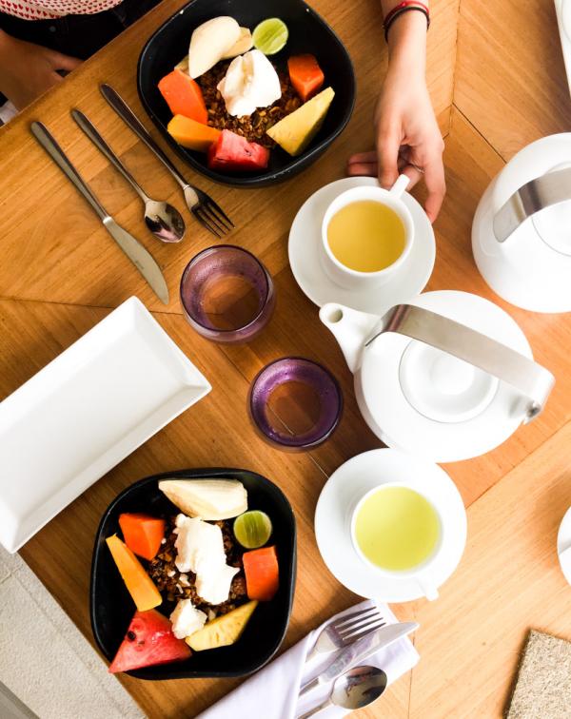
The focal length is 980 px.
Q1. Let me know the depth of the fork seen at column 190, row 192.
(A) 999 mm
(B) 468 mm
(C) 2131 mm
(D) 4545 mm
A1. (A) 999 mm

Q2. how far between the white teapot seen at column 440, row 374 and the dinner knife seen at column 105, row 218
(A) 387 mm
(B) 560 mm
A2. (A) 387 mm

Q3. Length of the straight line joining the white saucer seen at column 364, row 481 and the spoon seen at column 153, row 208?
(A) 350 mm
(B) 626 mm
(C) 1121 mm
(D) 2007 mm
A3. (A) 350 mm

Q4. what's the real distance the black square bowl seen at column 124, row 608 to pixel column 285, row 126
(A) 499 mm
(B) 4952 mm
(C) 1072 mm
(D) 2304 mm
A4. (A) 499 mm

Q5. How far back from the lens is the white saucer seen at column 364, row 481?
(A) 962 mm
(B) 458 mm
(C) 2022 mm
A5. (A) 962 mm

Q6. Which one is closer to the lens, the dinner knife seen at column 105, row 218 or the white teapot seen at column 440, row 374, in this image?
(A) the dinner knife
(B) the white teapot
A6. (B) the white teapot

Q7. Distance of the black square bowl seen at column 124, row 608 from the lens?
(A) 3293 mm
(B) 515 mm
(C) 956 mm
(D) 1774 mm
A7. (C) 956 mm

